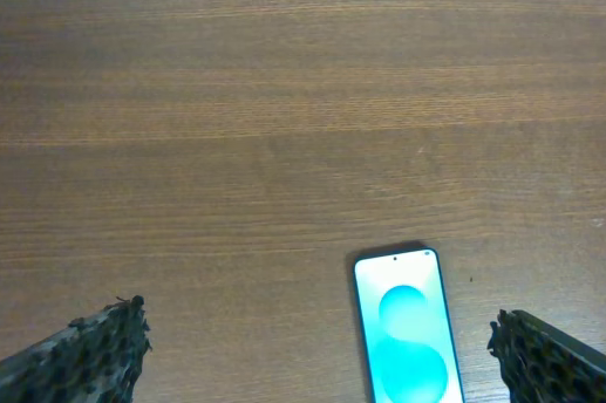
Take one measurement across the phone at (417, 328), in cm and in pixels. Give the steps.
Actual size ≈ 7.4 cm
Endpoints: (364, 337), (449, 324)
Size in the image = sqrt((449 - 364)^2 + (337 - 324)^2) = 86 px
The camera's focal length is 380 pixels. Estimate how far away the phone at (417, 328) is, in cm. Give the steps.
Depth = focal length * actual size / size in the image = 380 * 7.4 / 86 = 32.7 cm
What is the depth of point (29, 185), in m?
0.321
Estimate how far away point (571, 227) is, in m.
0.357
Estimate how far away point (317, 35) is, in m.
0.366
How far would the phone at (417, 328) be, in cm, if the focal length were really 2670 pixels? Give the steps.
Depth = focal length * actual size / size in the image = 2670 * 7.4 / 86 = 229.7 cm
